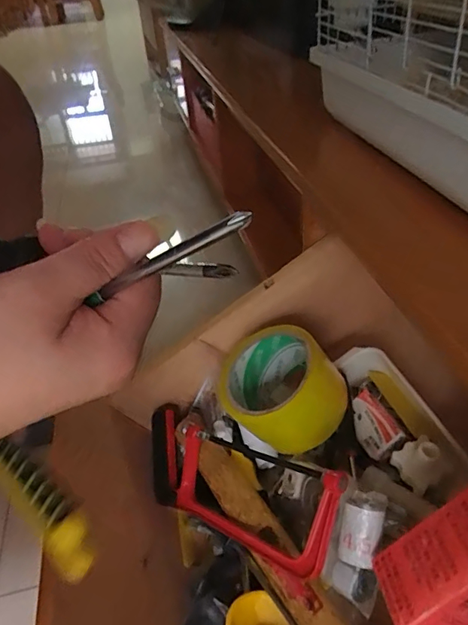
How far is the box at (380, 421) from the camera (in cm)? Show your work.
Endpoints: (354, 396), (393, 450)
Actual size ≈ 5.8 cm
Apparent size = sqrt((393 - 354)^2 + (450 - 396)^2) = 67 px
Focal length ≈ 460 px
Depth = focal length * actual size / apparent size = 460 * 5.8 / 67 = 39.8 cm
